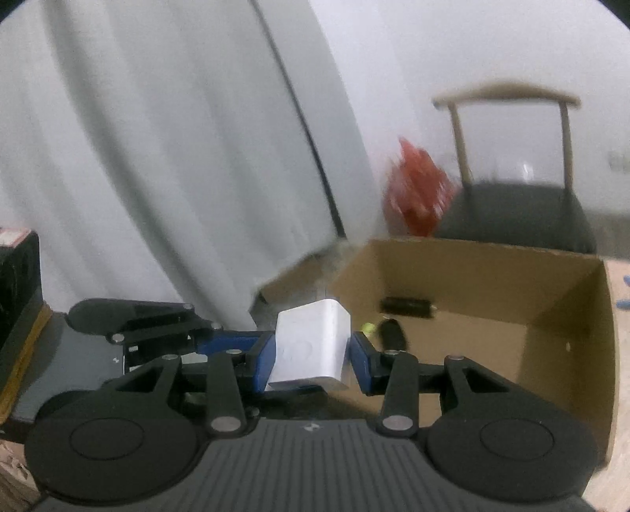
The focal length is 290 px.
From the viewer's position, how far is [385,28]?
3.555 ft

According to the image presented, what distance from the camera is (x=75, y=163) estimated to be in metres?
0.643

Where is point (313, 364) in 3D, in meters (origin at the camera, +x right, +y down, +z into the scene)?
(0.000, 0.040, 0.119)

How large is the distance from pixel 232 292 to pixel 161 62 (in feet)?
3.081

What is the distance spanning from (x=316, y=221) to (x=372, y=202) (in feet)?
0.986

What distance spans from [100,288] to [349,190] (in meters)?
1.127

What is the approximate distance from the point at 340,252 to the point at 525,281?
1248 millimetres

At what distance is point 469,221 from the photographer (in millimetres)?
632

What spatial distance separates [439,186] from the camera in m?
1.101

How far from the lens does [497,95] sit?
59.1 cm

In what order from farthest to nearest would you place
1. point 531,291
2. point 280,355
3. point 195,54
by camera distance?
point 195,54
point 531,291
point 280,355

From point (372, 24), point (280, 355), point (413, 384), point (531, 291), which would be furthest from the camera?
point (372, 24)

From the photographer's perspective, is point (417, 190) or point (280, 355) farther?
point (417, 190)

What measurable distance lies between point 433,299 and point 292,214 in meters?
1.054

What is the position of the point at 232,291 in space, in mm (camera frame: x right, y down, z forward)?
(-314, 87, 1130)

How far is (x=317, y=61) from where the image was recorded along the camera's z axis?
98.0 cm

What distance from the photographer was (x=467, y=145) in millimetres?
1328

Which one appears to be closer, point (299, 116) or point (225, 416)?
point (225, 416)

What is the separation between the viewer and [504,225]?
0.564 meters

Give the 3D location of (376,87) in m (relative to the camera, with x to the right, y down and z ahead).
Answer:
(0.287, -0.817, 1.119)

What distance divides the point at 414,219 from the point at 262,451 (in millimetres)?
1175

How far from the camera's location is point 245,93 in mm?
1048

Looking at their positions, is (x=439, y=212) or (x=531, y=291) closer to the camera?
(x=531, y=291)
